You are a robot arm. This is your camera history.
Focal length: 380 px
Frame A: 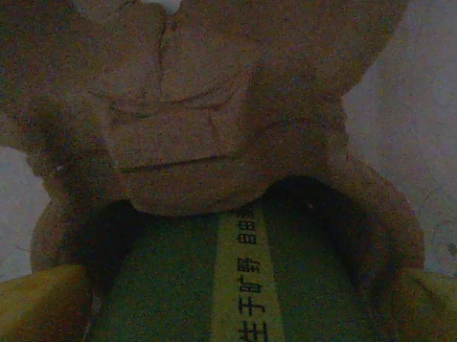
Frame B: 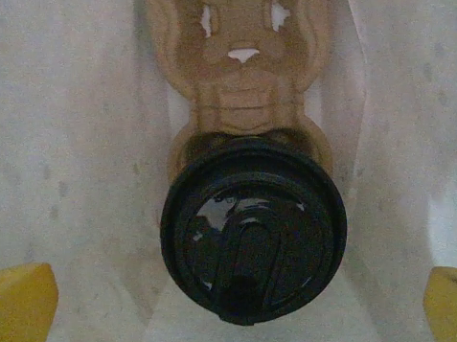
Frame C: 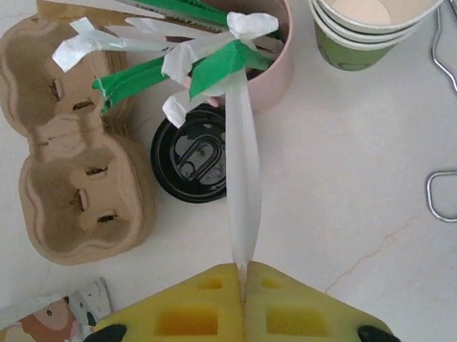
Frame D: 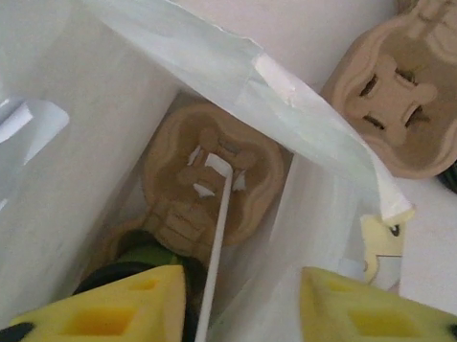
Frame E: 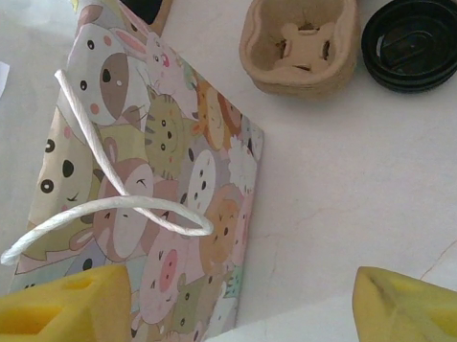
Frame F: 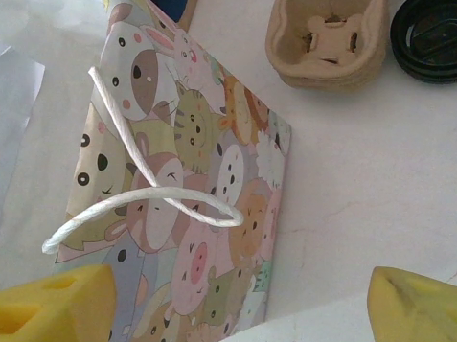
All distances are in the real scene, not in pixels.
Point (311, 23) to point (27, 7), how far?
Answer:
0.258 m or so.
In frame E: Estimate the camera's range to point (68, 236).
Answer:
I'd say 0.165 m.
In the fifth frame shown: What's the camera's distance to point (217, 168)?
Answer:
0.294 m from the camera.
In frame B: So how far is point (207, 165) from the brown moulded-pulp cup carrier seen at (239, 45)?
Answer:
It's about 0.109 m.
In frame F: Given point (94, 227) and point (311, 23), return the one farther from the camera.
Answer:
Point (311, 23) lies farther out.
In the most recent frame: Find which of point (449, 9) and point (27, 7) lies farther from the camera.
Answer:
Looks like point (449, 9).
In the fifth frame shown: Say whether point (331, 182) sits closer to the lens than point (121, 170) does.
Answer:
No
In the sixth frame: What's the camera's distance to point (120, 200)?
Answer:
I'd estimate 0.127 m.
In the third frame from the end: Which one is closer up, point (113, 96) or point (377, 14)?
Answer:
The closer one is point (113, 96).
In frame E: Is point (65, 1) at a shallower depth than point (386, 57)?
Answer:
Yes
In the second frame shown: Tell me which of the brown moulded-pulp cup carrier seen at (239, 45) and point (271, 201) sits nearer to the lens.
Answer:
Point (271, 201) is in front.
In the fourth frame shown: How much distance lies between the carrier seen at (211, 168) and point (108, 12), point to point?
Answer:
They're about 0.232 m apart.
